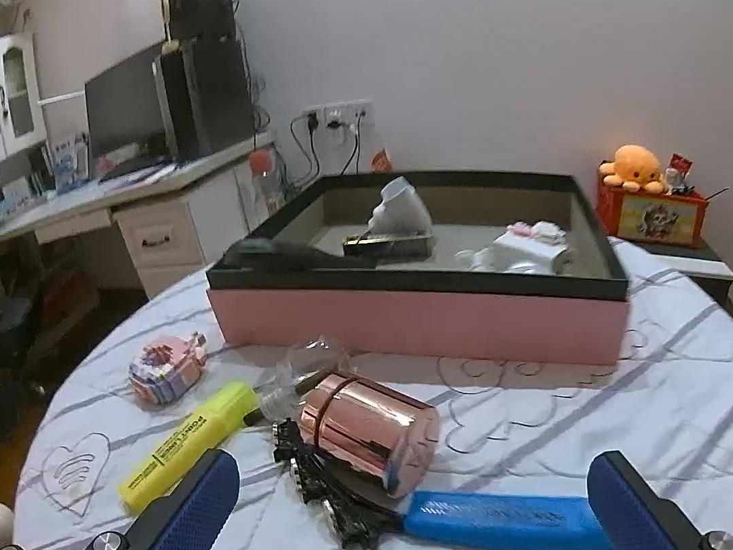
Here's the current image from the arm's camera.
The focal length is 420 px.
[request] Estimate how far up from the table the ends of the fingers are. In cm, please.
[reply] Roughly 5.8 cm.
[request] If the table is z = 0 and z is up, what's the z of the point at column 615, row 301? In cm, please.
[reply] Roughly 4.3 cm.
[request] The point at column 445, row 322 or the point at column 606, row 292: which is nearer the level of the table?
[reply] The point at column 445, row 322.
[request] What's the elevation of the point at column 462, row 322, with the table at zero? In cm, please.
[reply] Roughly 2.4 cm.
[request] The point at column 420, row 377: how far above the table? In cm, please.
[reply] Roughly 0.0 cm.
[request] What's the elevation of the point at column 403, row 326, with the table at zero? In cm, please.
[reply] Roughly 1.9 cm.
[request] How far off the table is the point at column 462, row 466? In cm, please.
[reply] Roughly 0.0 cm.
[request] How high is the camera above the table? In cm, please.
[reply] Roughly 16.4 cm.
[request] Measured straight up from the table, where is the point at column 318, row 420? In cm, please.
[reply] Roughly 3.1 cm.
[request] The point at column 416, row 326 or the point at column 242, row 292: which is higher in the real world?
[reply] The point at column 242, row 292.
